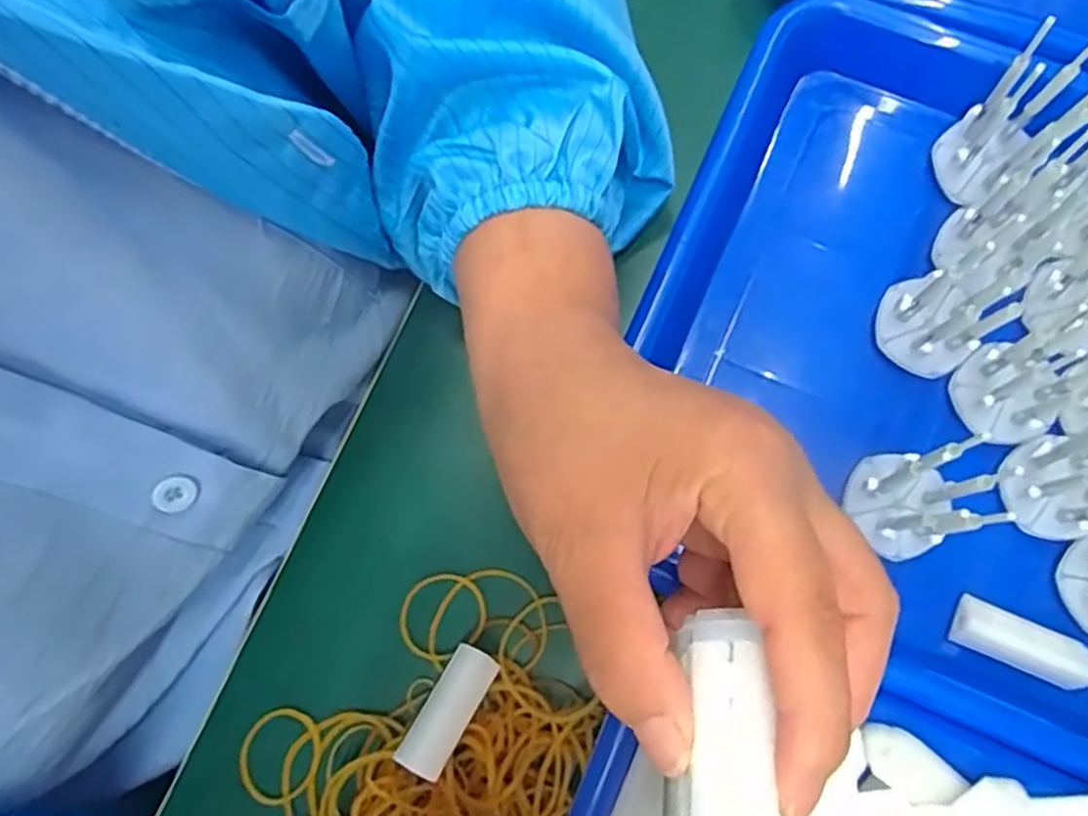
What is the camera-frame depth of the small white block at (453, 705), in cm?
27.7
